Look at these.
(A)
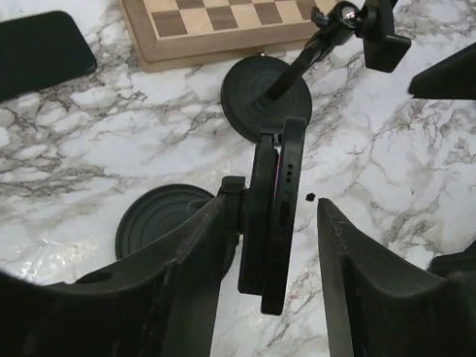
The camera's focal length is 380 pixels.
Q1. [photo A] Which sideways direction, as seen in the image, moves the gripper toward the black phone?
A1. left

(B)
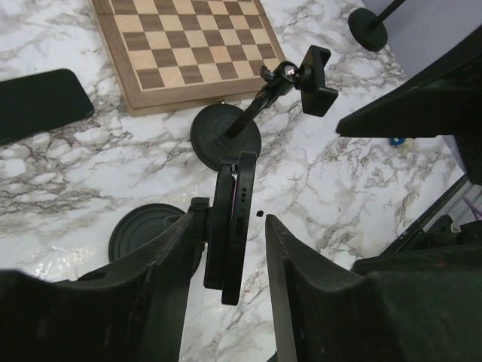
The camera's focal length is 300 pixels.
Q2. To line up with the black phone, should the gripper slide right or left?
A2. left

